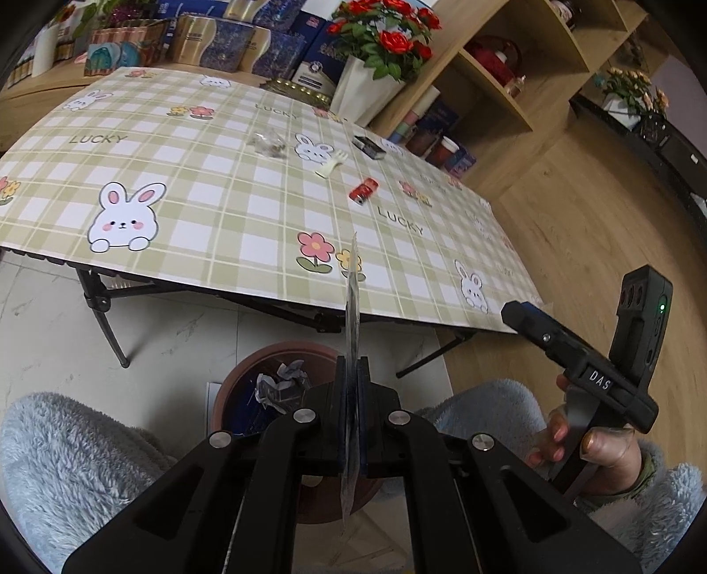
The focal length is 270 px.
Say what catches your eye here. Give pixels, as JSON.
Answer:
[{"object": "thin clear plastic wrapper", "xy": [352, 292]}]

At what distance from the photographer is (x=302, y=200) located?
30.8cm

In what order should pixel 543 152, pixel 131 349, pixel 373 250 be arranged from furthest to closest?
pixel 543 152 → pixel 131 349 → pixel 373 250

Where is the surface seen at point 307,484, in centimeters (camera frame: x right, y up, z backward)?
(-7.4, -32.0, -37.0)

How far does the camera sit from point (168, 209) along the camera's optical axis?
20.2 cm

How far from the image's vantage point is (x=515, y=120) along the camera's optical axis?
0.693m

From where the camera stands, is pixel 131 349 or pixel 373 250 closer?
pixel 373 250

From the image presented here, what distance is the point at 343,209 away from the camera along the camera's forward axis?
34.0 centimetres

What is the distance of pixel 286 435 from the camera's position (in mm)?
62

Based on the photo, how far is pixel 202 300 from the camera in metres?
0.666

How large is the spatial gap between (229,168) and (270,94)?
13.78 inches

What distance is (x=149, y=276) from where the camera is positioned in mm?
166

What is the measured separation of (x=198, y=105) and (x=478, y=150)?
945 millimetres

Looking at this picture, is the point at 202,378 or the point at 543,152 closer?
the point at 202,378

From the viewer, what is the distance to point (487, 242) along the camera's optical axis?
2.004ft

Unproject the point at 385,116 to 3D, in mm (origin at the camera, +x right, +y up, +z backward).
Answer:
(97, 515, -666)

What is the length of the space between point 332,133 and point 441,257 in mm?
330

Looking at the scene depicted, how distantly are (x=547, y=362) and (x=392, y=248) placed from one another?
706mm
